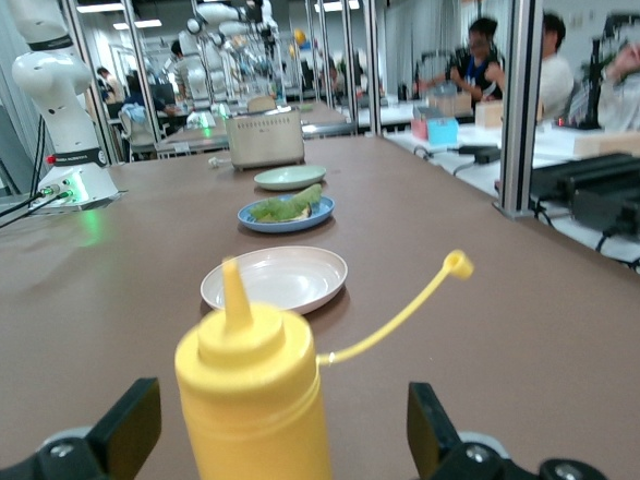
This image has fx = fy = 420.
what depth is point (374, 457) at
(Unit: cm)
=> Point (374, 457) sits about 31.2 cm away.
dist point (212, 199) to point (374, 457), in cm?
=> About 87.5 cm apart.
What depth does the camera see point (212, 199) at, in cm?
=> The depth is 108.2 cm.
